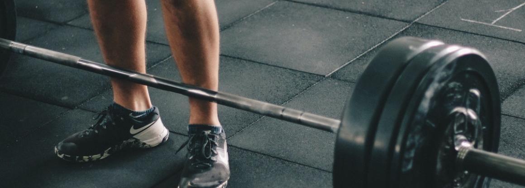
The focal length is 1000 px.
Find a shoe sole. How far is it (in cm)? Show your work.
Location: (131, 143)
Edge pixels: (59, 157), (169, 132)
Apparent span = √((169 − 59)² + (157 − 132)²) = 113 px
Actual span ≈ 27.3 cm
Depth = focal length × actual span ÷ apparent span = 1000 × 27.3 ÷ 113 = 241.6 cm
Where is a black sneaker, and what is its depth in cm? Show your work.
Location: (112, 136)
Edge pixels: (54, 151), (163, 124)
Apparent span = √((163 − 54)² + (151 − 124)²) = 112 px
Actual span ≈ 26.9 cm
Depth = focal length × actual span ÷ apparent span = 1000 × 26.9 ÷ 112 = 240.2 cm
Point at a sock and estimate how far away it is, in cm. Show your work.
Location: (132, 112)
Edge pixels: (112, 108), (153, 111)
Apparent span = √((153 − 112)² + (111 − 108)²) = 41 px
Actual span ≈ 9.6 cm
Depth = focal length × actual span ÷ apparent span = 1000 × 9.6 ÷ 41 = 234.1 cm
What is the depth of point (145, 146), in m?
2.466
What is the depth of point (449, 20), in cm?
311.6
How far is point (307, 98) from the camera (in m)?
2.682
